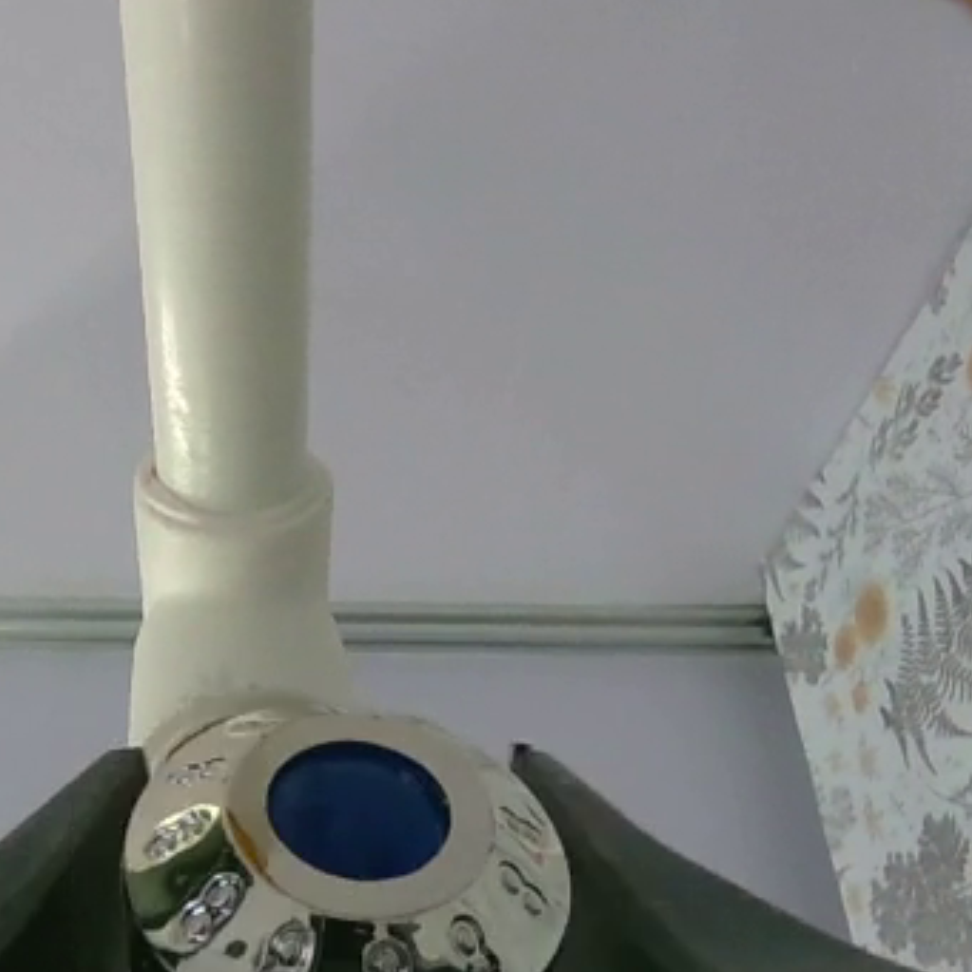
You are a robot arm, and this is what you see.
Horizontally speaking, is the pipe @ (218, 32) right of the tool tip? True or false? False
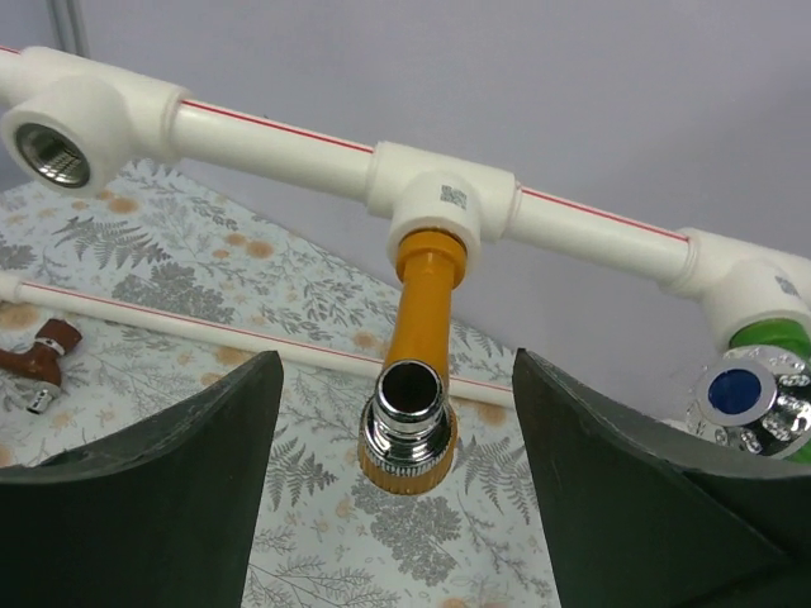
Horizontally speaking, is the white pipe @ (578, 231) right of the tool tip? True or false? True
